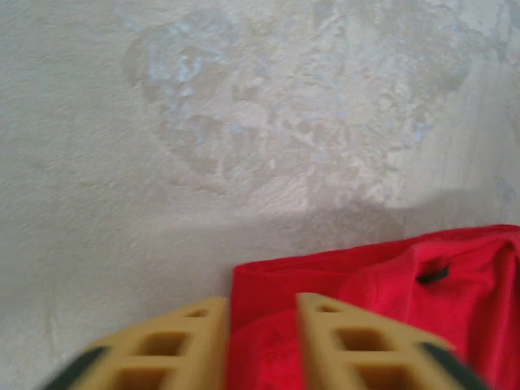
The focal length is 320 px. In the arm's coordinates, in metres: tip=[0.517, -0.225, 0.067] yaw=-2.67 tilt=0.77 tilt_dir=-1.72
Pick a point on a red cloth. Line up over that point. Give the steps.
Red cloth: pixel (470, 308)
Where the gripper would land: (208, 289)
Error right in the image ~ 0.164 m
Error up in the image ~ -0.021 m
Image right, in the arm's axes = (cos(yaw), sin(yaw)) = (cos(-2.67), sin(-2.67)) = (-0.891, -0.454)
Image up, in the arm's axes = (-sin(yaw), cos(yaw)) = (0.454, -0.891)
Move = error right * image right + error up * image up = 0.164 * (-0.891, -0.454) + (-0.021) * (0.454, -0.891) = (-0.156, -0.056) m
New position = tip + move = (0.517, -0.225) + (-0.156, -0.056) = (0.361, -0.281) m
Distance to move = sqrt((-0.156)**2 + (-0.056)**2) = 0.166 m
Lined up already (within 0.02 m)? 0.166 >= 0.02, so no
